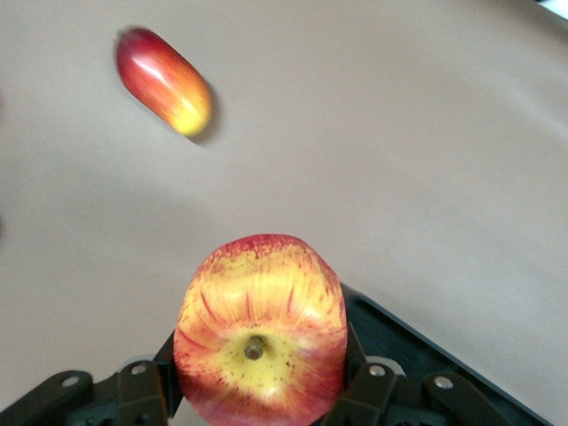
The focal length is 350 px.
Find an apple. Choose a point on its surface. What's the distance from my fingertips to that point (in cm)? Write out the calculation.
Where the fingertips would meet: pixel (265, 346), depth ≈ 16.4 cm
Apple: pixel (261, 332), depth ≈ 11.9 cm
Ahead = object depth - fingertip depth = 11.9 - 16.4 = -4.5 cm
Right of the fingertips ≈ 0.1 cm
Down from the fingertips ≈ -2.2 cm
Distance = √(ahead² + right² + down²) = √((-4.5)² + 0.1² + (-2.2)²) = 5.0 cm
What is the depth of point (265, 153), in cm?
38.5
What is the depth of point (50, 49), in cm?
38.5
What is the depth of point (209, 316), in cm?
11.8
